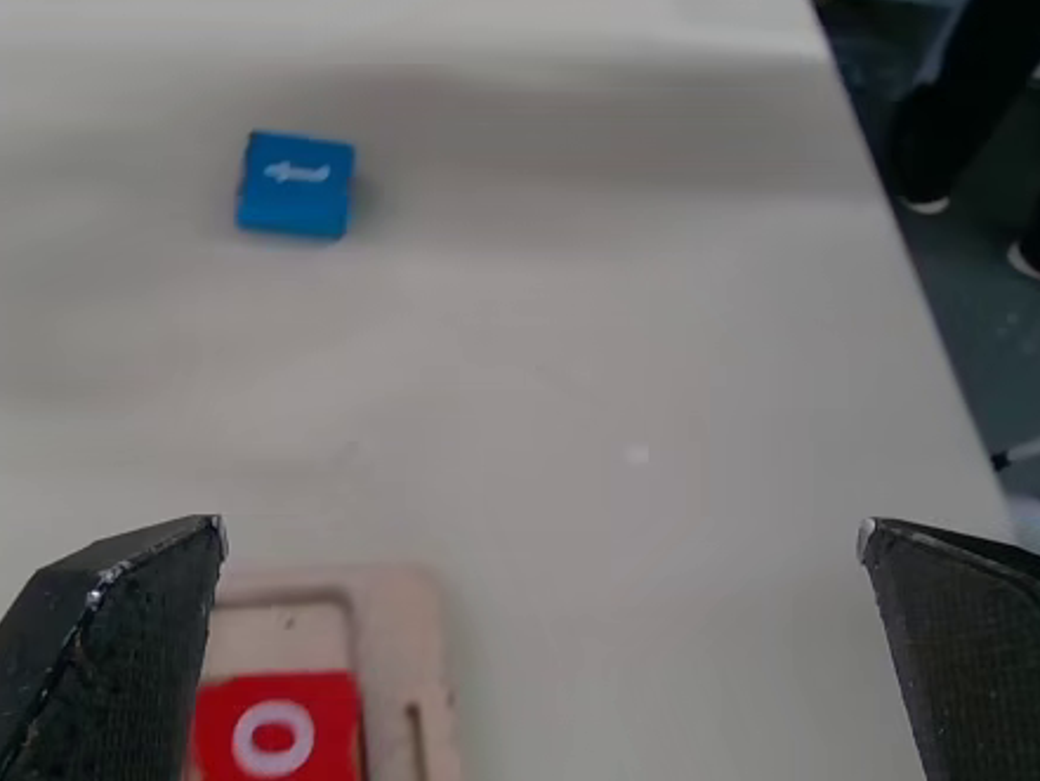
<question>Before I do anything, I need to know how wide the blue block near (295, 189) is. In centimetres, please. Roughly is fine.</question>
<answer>Side to side, the width of the blue block near (295, 189) is about 3 cm.</answer>
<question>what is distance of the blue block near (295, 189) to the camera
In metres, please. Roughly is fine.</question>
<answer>In camera coordinates, the blue block near (295, 189) has a depth of 0.25 m.</answer>
